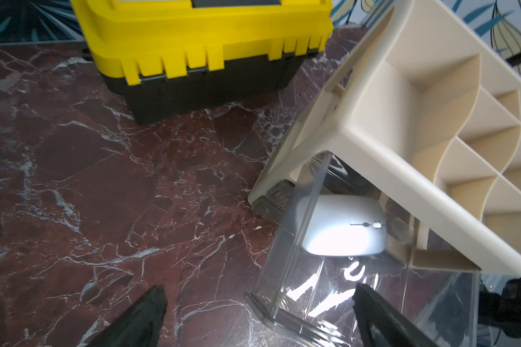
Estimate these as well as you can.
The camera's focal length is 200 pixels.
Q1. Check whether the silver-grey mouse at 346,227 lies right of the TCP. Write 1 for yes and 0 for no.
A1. 1

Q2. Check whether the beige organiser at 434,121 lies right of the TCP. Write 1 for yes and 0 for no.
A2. 1

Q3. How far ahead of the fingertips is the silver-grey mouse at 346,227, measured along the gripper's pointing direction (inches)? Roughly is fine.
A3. roughly 4 inches

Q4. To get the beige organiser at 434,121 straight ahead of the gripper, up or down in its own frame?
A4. up

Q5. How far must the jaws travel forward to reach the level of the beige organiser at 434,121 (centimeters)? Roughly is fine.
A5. roughly 14 centimeters

